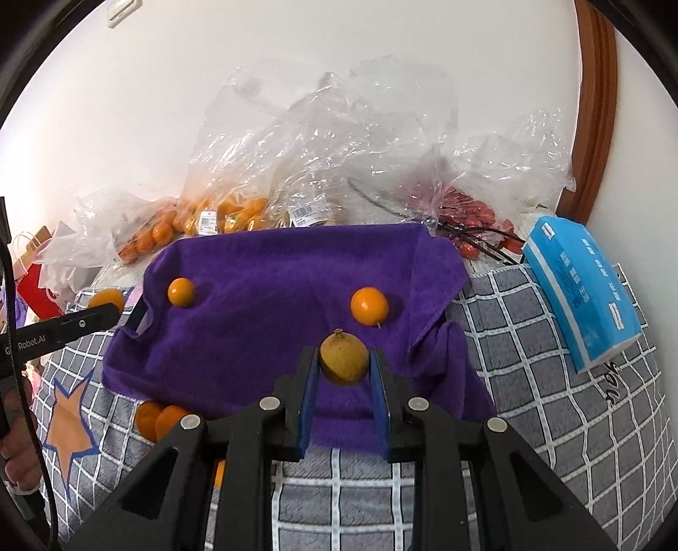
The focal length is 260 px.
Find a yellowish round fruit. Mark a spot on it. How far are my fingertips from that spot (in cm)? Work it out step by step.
Where the fingertips would meet: at (346, 360), depth ≈ 12.9 cm
Yellowish round fruit: at (343, 358), depth ≈ 11.0 cm
Ahead = object depth - fingertip depth = 11.0 - 12.9 = -1.9 cm
Right of the fingertips ≈ -0.1 cm
Down from the fingertips ≈ -0.6 cm
Total distance = √(ahead² + right² + down²) = √((-1.9)² + (-0.1)² + (-0.6)²) = 2.0 cm
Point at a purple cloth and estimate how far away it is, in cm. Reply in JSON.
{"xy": [276, 305], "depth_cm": 25.4}
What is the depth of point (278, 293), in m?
0.265
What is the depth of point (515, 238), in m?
0.273
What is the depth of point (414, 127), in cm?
20.1
